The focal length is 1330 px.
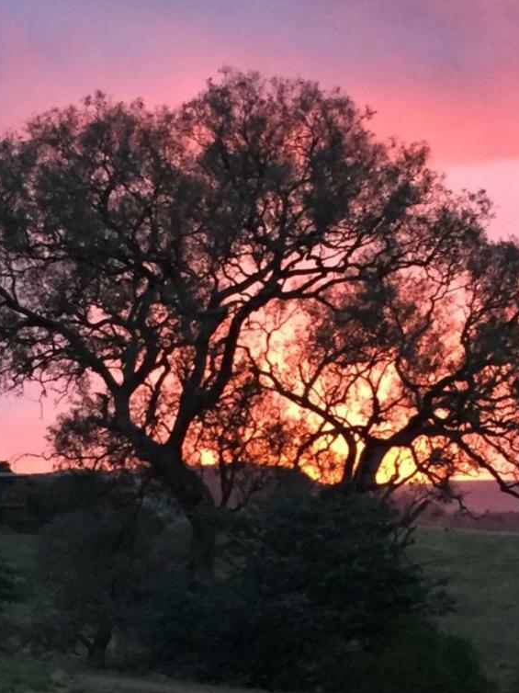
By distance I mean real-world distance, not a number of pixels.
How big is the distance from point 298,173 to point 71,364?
7.56 m

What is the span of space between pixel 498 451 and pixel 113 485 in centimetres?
1096

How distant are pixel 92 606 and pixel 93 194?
1073 cm

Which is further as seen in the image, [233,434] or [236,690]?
[233,434]

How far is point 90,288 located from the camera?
109 feet

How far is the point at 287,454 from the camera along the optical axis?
35199mm

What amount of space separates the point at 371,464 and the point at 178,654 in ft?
33.1

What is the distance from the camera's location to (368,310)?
107ft

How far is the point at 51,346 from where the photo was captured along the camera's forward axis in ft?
111

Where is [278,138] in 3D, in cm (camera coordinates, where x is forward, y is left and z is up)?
(3273, -48, 507)

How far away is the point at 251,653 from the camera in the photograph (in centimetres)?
2483

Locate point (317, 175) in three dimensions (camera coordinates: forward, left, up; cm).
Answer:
(3227, -140, 413)

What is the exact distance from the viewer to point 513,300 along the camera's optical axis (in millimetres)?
32748

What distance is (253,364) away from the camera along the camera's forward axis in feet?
113

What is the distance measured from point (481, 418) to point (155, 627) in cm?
1057

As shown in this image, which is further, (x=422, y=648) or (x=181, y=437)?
(x=181, y=437)

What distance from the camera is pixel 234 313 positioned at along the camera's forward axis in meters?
34.1

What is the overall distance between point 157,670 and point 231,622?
253cm

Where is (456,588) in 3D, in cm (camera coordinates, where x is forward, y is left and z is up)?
(5559, -838, -1026)

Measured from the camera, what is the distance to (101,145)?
32927mm
